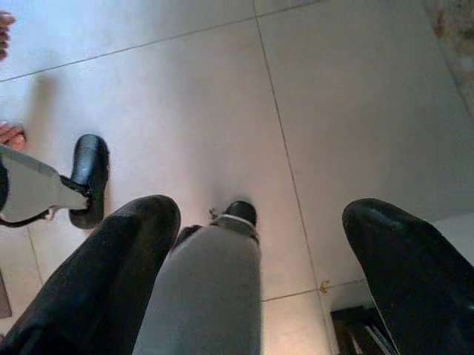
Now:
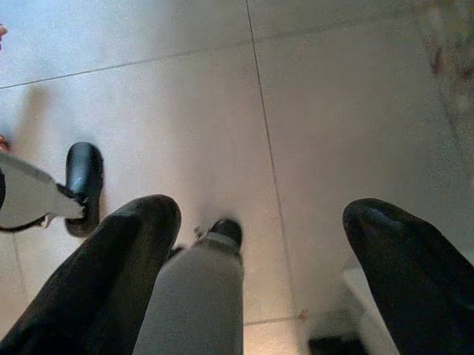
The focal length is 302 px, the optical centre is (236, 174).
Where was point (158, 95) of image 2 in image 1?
[166, 76]
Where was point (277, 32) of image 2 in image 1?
[280, 6]
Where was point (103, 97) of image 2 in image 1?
[110, 82]
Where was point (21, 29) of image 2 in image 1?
[25, 20]
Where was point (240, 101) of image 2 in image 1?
[247, 77]
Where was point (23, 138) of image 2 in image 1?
[32, 128]
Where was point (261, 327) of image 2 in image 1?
[281, 301]
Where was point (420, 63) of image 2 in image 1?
[423, 28]
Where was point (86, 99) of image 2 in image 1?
[94, 85]
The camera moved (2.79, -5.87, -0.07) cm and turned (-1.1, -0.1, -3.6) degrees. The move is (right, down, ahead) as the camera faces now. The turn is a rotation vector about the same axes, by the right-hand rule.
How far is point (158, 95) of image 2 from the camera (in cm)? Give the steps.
Match in image 1: (166, 76)
Lens distortion: small
Corrected for the turn = (166, 76) rotated by (1.1, 0.1, 3.6) degrees = (173, 65)
Disparity in y = 65 - 95 = -30 px
Pixels from centre = 65 - 174 = -109 px
Depth = (focal length * move down - pixels from centre * move ahead) / disparity = (302 * (-5.87) - (-109) * (-0.07)) / (-30) = (-1772.74 - 7.63) / (-30) = -1780.37 / (-30) = 59.3 cm
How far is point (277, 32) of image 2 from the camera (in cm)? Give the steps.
Match in image 1: (280, 6)
Lens distortion: small
Corrected for the turn = (280, 6) rotated by (1.1, 0.1, 3.6) degrees = (292, 1)
Disparity in y = 1 - 32 = -31 px
Pixels from centre = 1 - 174 = -173 px
Depth = (focal length * move down - pixels from centre * move ahead) / disparity = (302 * (-5.87) - (-173) * (-0.07)) / (-31) = (-1772.74 - 12.11) / (-31) = -1784.85 / (-31) = 57.6 cm
